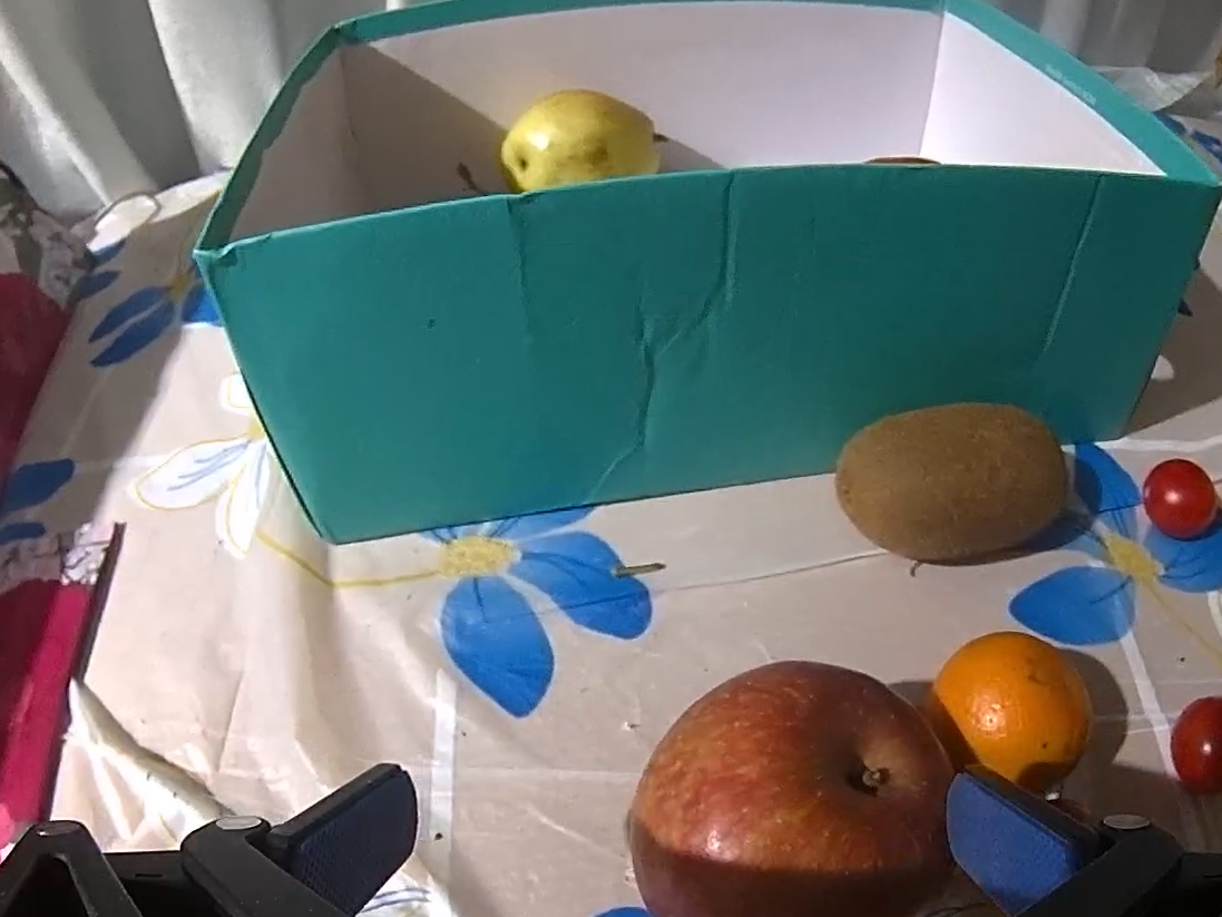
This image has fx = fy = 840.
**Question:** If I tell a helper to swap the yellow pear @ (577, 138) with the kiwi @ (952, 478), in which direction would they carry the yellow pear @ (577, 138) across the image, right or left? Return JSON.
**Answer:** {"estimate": "right"}

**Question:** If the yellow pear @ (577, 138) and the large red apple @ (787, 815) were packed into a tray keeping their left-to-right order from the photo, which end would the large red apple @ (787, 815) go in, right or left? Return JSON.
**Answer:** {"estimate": "right"}

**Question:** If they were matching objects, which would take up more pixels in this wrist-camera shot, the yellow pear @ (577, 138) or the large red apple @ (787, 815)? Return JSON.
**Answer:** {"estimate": "the large red apple"}

